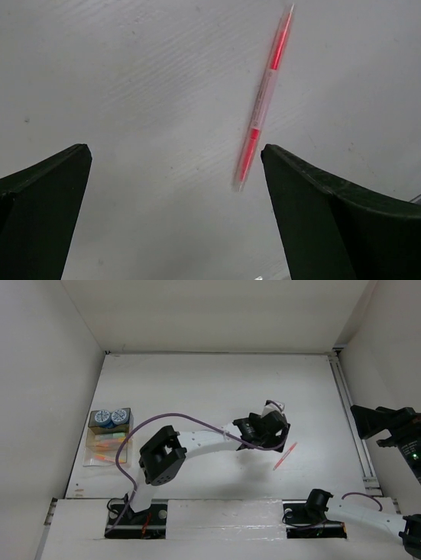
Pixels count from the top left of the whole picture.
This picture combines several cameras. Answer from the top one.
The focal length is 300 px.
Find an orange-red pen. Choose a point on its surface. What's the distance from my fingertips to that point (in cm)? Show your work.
Where the fingertips would meet: at (175, 150), depth ≈ 14.9 cm
Orange-red pen: at (262, 95), depth ≈ 23.2 cm
Forward = object depth − fingertip depth = 23.2 − 14.9 = 8.3 cm
Right of the fingertips ≈ 6.4 cm
Down from the fingertips ≈ -3.4 cm
Distance = √(forward² + right² + down²) = √(8.3² + 6.4² + (-3.4)²) = 11.0 cm
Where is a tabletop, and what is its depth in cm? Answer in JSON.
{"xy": [94, 22], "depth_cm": 20.2}
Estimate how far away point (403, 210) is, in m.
0.07
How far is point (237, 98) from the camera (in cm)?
23.2
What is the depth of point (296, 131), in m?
0.25
